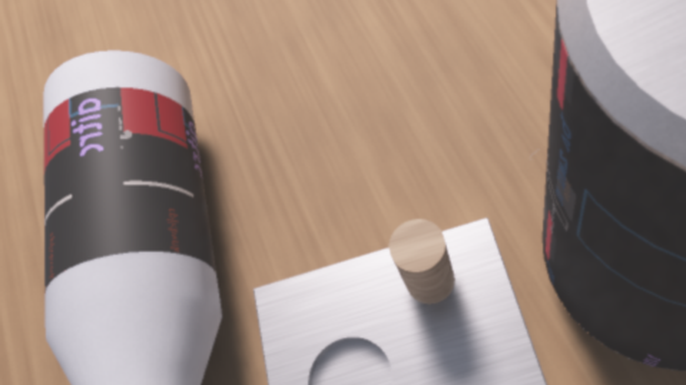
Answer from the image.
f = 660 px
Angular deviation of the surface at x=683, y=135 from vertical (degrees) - 45 deg
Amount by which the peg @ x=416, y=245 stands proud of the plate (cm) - 2.7 centimetres
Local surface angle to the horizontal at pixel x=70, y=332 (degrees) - 32 deg
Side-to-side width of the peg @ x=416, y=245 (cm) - 1.5 centimetres
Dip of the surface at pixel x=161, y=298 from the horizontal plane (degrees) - 47 deg
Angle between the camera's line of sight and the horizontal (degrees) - 59 deg
